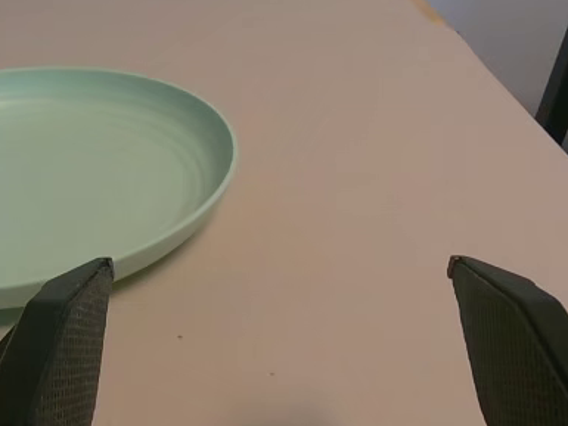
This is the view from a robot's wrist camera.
**Question:** distance from camera to point (444, 214)?
**Answer:** 26.5 cm.

**Question:** Let me know whether point (285, 279) is farther from the camera than 40 cm. Answer yes or no.
**Answer:** No.

**Question:** nearer the camera? point (19, 213) or point (142, 18)
**Answer:** Point (19, 213).

**Question:** At what distance from the camera does point (304, 40) appear?
**Answer:** 43.5 cm.

**Question:** Give me the range from the camera to point (304, 68).
**Answer:** 38.9 cm.

